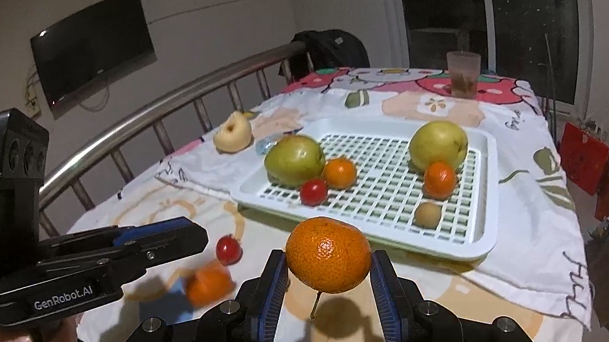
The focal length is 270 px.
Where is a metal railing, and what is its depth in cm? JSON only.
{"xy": [106, 144], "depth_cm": 48.5}
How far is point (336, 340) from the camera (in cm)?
19.0
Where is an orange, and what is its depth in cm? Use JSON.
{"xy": [328, 254], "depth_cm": 10.4}
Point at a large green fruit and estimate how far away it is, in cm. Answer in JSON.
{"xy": [295, 160], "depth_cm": 32.2}
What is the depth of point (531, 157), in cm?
32.7
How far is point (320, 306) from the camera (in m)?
0.220
